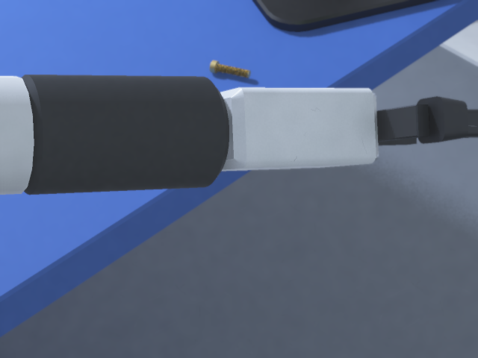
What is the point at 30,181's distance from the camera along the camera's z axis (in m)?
0.352

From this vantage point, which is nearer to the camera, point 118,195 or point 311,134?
point 311,134

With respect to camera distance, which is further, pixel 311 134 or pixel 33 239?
pixel 33 239

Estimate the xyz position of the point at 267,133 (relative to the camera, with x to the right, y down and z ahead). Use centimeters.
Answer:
(1.0, -1.7, 37.6)

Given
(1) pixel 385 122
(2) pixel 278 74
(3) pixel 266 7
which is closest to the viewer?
(1) pixel 385 122

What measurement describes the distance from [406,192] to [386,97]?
302 millimetres

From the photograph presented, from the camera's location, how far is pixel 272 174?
6.445 feet

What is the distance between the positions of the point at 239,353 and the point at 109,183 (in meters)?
1.301

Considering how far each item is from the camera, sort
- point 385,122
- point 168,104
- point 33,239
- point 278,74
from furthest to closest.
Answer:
1. point 278,74
2. point 33,239
3. point 385,122
4. point 168,104

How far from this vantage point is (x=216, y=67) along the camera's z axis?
735 millimetres

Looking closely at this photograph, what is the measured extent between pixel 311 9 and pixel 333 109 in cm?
40.9

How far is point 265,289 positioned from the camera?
1737 mm

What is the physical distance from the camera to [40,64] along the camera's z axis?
757mm

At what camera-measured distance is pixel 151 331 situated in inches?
65.91

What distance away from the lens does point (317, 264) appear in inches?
69.96

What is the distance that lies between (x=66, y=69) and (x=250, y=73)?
13.8 cm

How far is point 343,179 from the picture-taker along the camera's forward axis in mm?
1946

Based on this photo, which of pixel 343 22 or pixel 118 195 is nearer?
pixel 118 195

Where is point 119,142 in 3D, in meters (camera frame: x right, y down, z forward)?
(-0.042, -0.013, 0.355)

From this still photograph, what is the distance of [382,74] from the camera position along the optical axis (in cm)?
76.5

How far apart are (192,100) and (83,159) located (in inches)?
1.85

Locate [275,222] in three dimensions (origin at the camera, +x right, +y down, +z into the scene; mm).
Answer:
(67, 80, 1861)

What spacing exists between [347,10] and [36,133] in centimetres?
47.8
